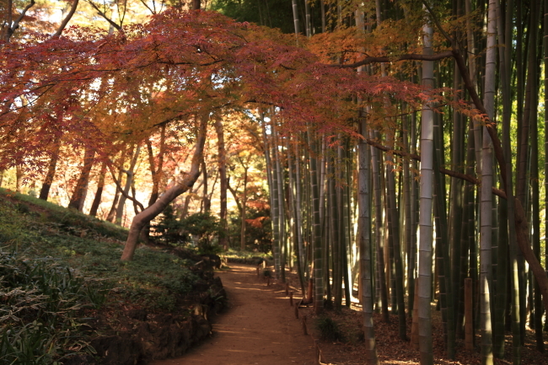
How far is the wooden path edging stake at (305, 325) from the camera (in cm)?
564.1
